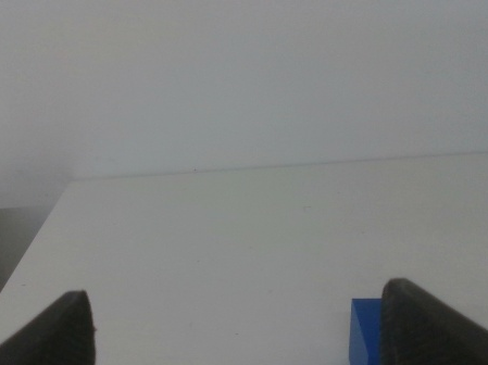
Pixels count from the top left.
Prompt: How much further along its pointing direction must the tool tip go to reach the level of the blue cube?
A) 24.2 centimeters
B) 13.5 centimeters
Response: B

Prompt: By how much, and which way, is the blue cube off to the side of the gripper?
A) left: 7.9 centimeters
B) right: 7.9 centimeters
Response: B

Prompt: Gripper vs the blue cube in the camera picture: move up or move down to point straight at it?
A) down
B) up
Response: A

